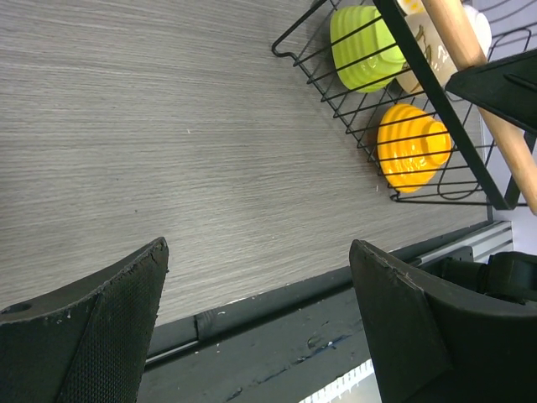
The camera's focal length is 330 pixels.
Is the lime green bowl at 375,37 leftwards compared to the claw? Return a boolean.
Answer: False
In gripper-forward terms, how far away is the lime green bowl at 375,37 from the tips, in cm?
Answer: 27.6
